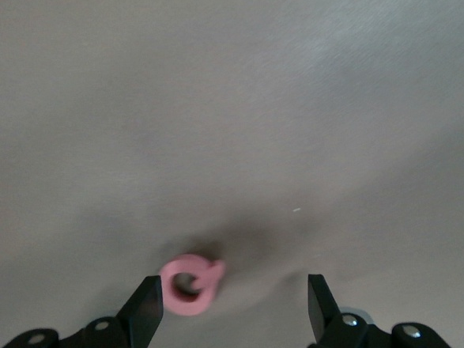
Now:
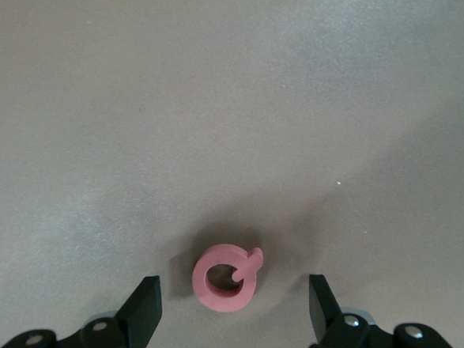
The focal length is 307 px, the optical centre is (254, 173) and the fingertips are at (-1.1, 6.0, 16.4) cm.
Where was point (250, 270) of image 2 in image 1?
[211, 279]
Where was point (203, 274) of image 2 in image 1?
[167, 280]
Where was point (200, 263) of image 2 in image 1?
[165, 270]
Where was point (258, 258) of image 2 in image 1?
[218, 270]
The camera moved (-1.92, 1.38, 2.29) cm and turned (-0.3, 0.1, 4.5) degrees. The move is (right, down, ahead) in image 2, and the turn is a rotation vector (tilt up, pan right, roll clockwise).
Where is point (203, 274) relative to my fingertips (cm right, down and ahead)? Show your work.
Same point in image 1: (167, 280)
Lens distortion: small
Corrected for the turn = (167, 280) rotated by (0.3, -0.1, -4.5) degrees = (175, 285)
Parallax in x = 175 - 203 = -28 px
Pixels from centre = 175 - 254 = -79 px
Depth = (focal length * move right - pixels from centre * move ahead) / parallax = (307 * (-1.92) - (-79) * 2.29) / (-28) = (-589.44 - (-180.91)) / (-28) = -408.53 / (-28) = 14.6 cm
Right of the camera = (x - centre x) * depth / focal length = (203 - 254) * 14.6 / 307 = -2.4 cm
Down from the camera = (y - centre y) * depth / focal length = (274 - 173) * 14.6 / 307 = 4.8 cm
From the fingertips = (right, down, depth) - fingertips = (-2.4, 4.8, 14.6) - (-1.1, 6.0, 16.4) = (-1.3, -1.2, -1.8) cm
Would closing now pinch that exact spot? maybe
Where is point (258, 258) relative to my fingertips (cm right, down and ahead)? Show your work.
Same point in image 1: (218, 270)
Lens distortion: small
Corrected for the turn = (218, 270) rotated by (0.3, -0.1, -4.5) degrees = (225, 271)
Parallax in x = 225 - 258 = -33 px
Pixels from centre = 225 - 254 = -29 px
Depth = (focal length * move right - pixels from centre * move ahead) / parallax = (307 * (-1.92) - (-29) * 2.29) / (-33) = (-589.44 - (-66.41)) / (-33) = -523.03 / (-33) = 15.8 cm
Right of the camera = (x - centre x) * depth / focal length = (258 - 254) * 15.8 / 307 = 0.2 cm
Down from the camera = (y - centre y) * depth / focal length = (258 - 173) * 15.8 / 307 = 4.4 cm
From the fingertips = (right, down, depth) - fingertips = (0.2, 4.4, 15.8) - (-1.1, 6.0, 16.4) = (1.3, -1.6, -0.6) cm
Would closing now pinch that exact spot? maybe
